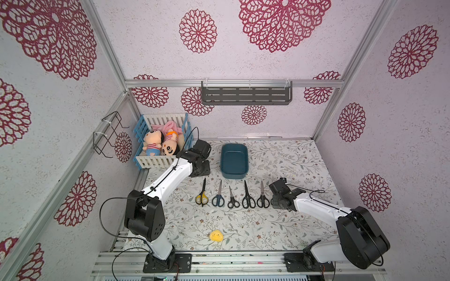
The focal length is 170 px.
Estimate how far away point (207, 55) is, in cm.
86.9
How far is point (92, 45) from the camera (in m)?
0.739
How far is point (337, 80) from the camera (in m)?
0.969
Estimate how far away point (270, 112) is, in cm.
115.4
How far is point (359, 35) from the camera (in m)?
0.809
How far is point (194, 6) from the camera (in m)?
0.723
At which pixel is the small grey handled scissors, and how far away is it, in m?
(236, 204), 0.932 m
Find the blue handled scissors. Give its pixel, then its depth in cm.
(218, 200), 94.9 cm
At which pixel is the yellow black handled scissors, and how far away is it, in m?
(202, 199), 0.950 m
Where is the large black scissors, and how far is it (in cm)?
(248, 201), 93.5 cm
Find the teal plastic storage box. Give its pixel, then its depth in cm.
(234, 159), 111.2 cm
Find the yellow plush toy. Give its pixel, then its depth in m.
(215, 235), 0.809 m
